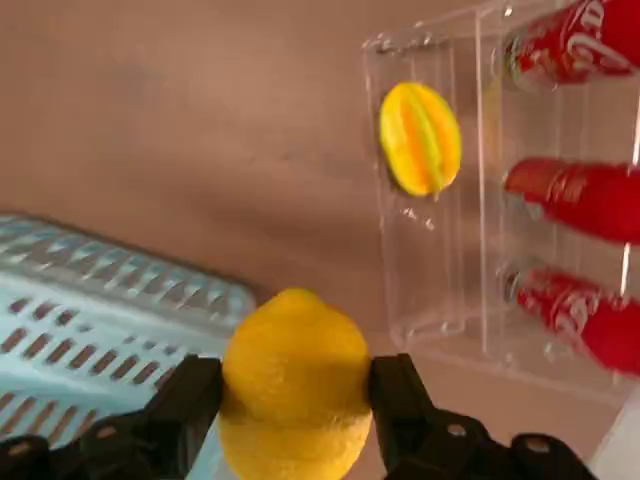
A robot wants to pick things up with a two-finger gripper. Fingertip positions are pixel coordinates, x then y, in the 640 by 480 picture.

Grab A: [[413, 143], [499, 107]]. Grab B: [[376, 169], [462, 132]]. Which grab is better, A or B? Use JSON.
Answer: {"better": "B", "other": "finger_hits_object"}

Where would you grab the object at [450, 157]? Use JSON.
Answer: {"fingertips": [[373, 160], [459, 120]]}

